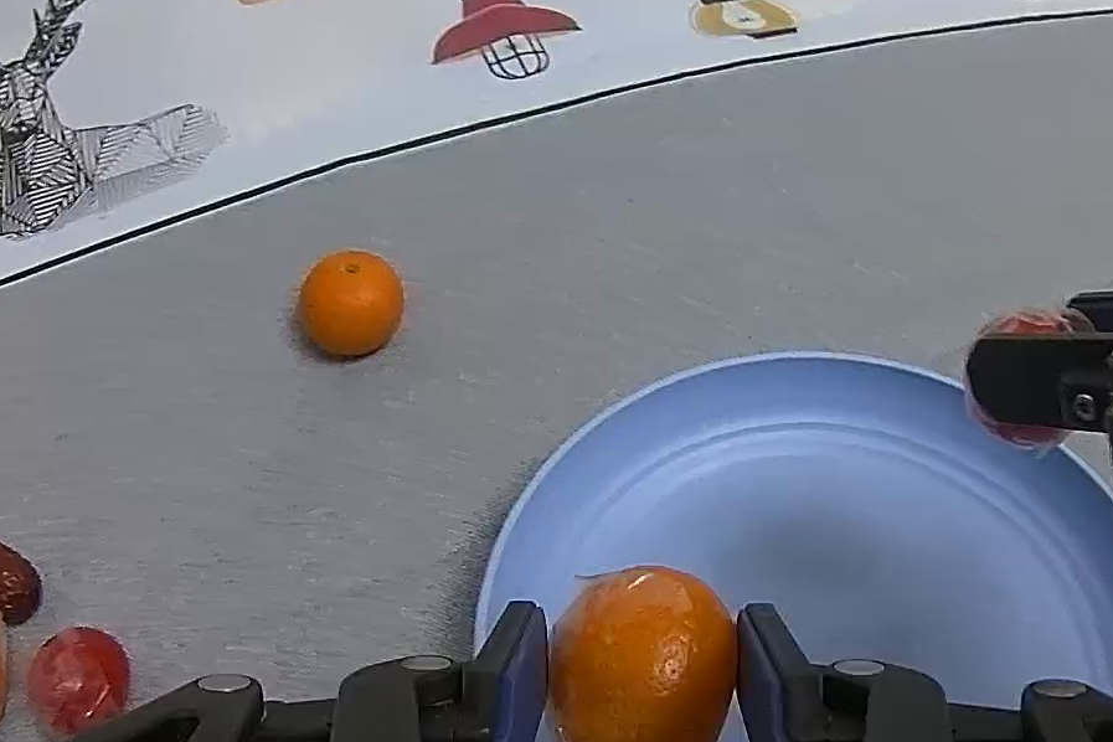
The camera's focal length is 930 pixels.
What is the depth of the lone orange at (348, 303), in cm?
33.5
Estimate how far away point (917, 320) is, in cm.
34.9
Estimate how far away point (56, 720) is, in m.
0.204
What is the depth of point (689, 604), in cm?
14.7
